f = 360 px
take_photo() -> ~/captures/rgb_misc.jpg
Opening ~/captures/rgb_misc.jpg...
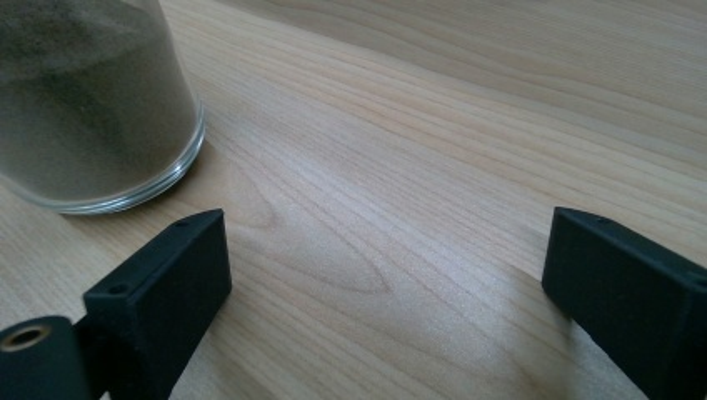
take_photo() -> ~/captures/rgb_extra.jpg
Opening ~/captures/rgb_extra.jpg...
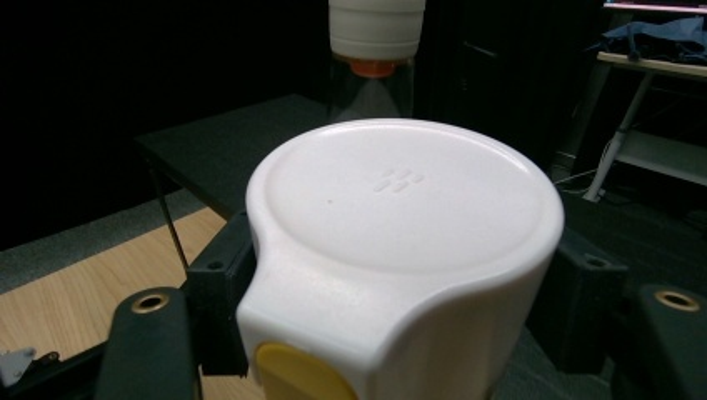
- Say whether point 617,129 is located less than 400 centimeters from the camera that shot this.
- yes
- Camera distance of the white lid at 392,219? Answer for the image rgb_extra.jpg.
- around 6.9 centimeters
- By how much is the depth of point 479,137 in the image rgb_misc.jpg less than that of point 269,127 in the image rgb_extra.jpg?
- 23.7 centimeters
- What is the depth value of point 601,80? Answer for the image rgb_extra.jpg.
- around 190.3 centimeters
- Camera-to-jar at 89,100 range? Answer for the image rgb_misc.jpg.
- around 8.4 centimeters
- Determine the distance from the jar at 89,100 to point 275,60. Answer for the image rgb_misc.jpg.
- around 9.1 centimeters
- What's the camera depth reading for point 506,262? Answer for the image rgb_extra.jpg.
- around 6.0 centimeters
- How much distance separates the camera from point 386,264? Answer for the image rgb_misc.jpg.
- around 10.2 centimeters
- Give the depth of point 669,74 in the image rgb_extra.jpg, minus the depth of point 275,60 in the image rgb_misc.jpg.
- 116.4 centimeters
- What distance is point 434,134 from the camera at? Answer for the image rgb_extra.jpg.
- around 9.3 centimeters
